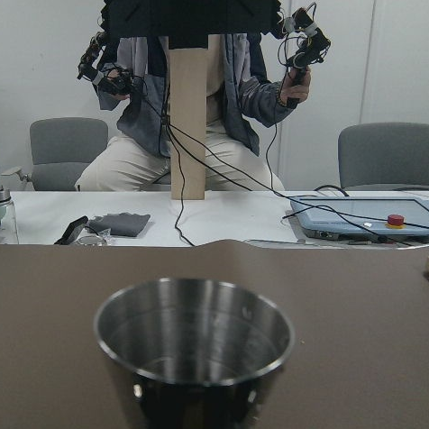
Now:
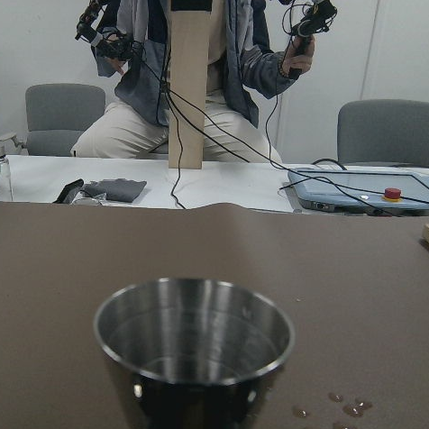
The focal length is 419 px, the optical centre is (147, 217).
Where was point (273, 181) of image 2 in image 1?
[276, 210]
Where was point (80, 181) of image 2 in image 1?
[84, 218]
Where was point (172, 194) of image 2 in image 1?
[176, 226]
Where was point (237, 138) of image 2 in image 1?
[237, 169]
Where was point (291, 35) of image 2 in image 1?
[287, 66]
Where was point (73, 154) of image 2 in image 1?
[77, 188]
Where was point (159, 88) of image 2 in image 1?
[160, 121]
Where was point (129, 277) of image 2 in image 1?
hidden
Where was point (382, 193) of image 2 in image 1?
[385, 220]
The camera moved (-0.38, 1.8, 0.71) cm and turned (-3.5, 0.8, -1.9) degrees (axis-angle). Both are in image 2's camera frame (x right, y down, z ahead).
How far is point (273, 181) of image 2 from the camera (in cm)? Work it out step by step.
In image 1: (276, 210)
Lens distortion: small
Without the rotation = (276, 210) rotated by (3.5, -0.8, 1.9) degrees = (271, 189)
Disparity in y = 189 - 181 = 8 px, too small to triangulate
Depth ≈ 105.3 cm
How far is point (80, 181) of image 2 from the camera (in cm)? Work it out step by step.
In image 1: (84, 218)
Lens distortion: small
Without the rotation = (84, 218) rotated by (3.5, -0.8, 1.9) degrees = (78, 190)
Disparity in y = 190 - 181 = 9 px, too small to triangulate
Depth ≈ 83.4 cm
